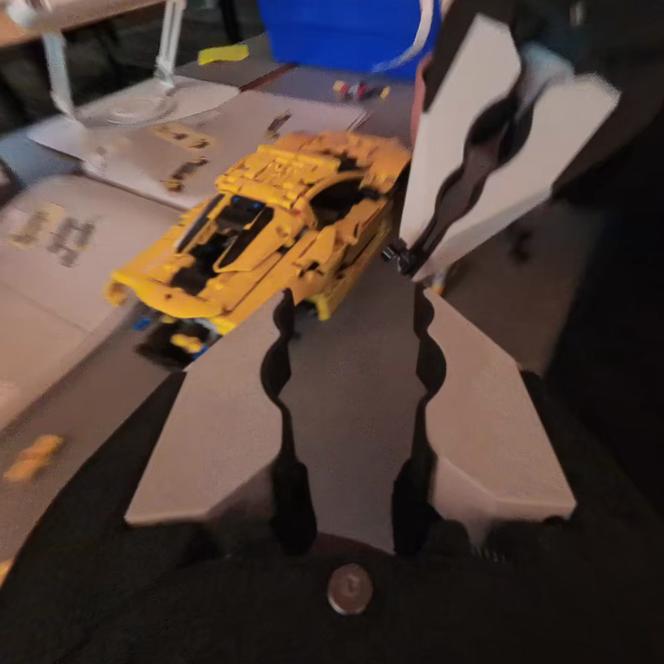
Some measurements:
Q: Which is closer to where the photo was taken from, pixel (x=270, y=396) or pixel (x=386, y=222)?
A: Pixel (x=270, y=396)
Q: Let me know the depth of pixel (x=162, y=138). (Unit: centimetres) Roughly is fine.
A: 41 cm
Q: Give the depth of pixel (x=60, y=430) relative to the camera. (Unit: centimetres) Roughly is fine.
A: 23 cm
